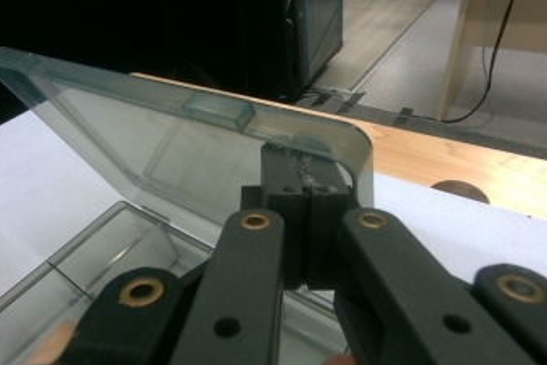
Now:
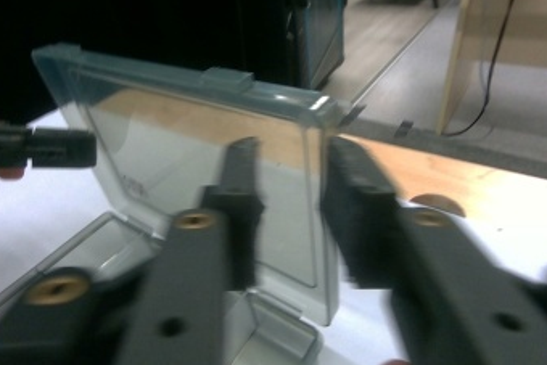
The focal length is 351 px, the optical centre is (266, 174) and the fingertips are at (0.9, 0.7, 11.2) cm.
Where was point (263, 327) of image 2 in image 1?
[289, 319]
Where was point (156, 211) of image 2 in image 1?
[170, 201]
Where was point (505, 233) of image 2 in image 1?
[536, 220]
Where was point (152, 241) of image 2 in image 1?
[170, 230]
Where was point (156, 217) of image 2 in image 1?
[172, 207]
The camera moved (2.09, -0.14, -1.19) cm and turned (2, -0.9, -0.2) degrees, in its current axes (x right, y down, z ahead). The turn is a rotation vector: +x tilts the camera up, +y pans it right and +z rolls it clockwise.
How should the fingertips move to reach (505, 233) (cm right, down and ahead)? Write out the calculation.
Same point in image 1: (536, 220)
Lens distortion: small
With the camera's turn undone = (536, 220) rotated by (-2, 0.9, 0.2) degrees = (546, 234)
Parallax in x = 546 − 505 = 41 px
Pixels from centre = 546 − 266 = 280 px
Depth = (focal length × move right − pixels from centre × move ahead) / parallax = (351 × 2.09 − 280 × (-1.19)) / 41 = (733.59 − (-333.2)) / 41 = 1066.79 / 41 = 26.0 cm
Right of the camera ≈ 17.9 cm
Down from the camera ≈ 4.4 cm
Offset = (right, down, depth) − fingertips = (17.9, 4.4, 26.0) − (0.9, 0.7, 11.2) = (17.0, 3.7, 14.8) cm
If I closed now, would that point be between the fingertips? no
